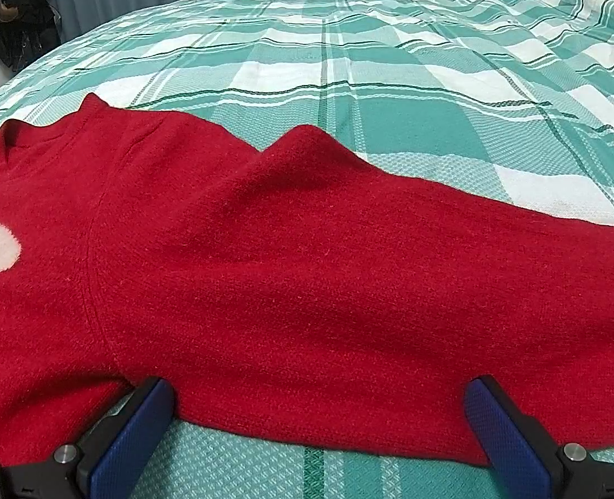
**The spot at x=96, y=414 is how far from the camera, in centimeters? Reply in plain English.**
The estimated depth of the spot at x=96, y=414 from the camera is 8.7 cm.

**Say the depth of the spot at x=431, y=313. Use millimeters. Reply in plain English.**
From where the picture was taken, the spot at x=431, y=313 is about 94 mm away.

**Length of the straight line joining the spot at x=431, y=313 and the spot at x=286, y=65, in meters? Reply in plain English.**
The real-world distance between the spot at x=431, y=313 and the spot at x=286, y=65 is approximately 0.272 m.

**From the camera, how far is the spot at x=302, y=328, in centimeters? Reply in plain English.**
The range from the camera to the spot at x=302, y=328 is 9.8 cm.

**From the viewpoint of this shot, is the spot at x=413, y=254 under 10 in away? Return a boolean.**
True

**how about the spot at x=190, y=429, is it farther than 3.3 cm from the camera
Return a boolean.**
True

